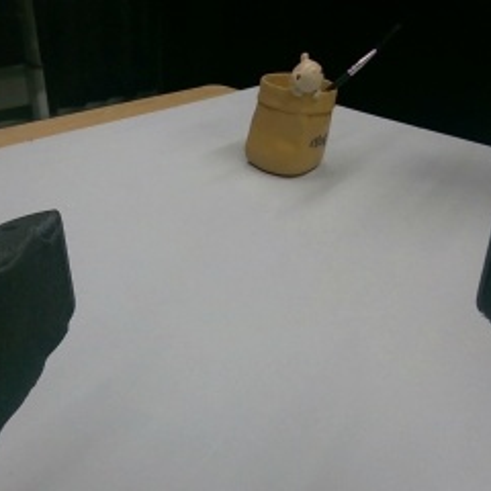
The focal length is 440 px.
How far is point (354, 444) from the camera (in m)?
0.189
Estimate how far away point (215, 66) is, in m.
1.305
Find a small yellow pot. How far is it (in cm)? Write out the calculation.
Pixel: (287, 138)
Edges: (278, 175), (296, 97)
Size in pixels = sqrt((296 - 278)^2 + (175 - 97)^2) = 80 px
Physical size ≈ 7.0 cm
Distance from the camera = focal length * physical size / size in pixels = 440 * 7.0 / 80 = 38.5 cm
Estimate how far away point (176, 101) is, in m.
0.639
